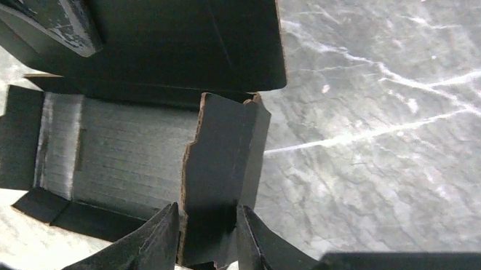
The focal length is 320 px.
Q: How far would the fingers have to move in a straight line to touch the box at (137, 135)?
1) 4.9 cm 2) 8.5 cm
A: 2
